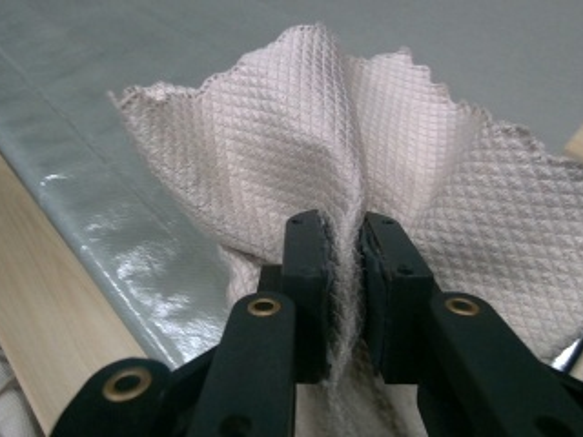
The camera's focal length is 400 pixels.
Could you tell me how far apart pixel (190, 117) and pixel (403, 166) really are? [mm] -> Estimated: 81 millimetres.
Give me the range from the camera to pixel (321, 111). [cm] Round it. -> 13 centimetres.
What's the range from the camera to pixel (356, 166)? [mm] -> 120 millimetres from the camera.
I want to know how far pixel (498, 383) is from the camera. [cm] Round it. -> The camera is 5 centimetres from pixel (498, 383).
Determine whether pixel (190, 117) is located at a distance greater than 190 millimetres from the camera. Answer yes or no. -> No.
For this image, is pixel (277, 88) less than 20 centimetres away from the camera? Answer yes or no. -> Yes.
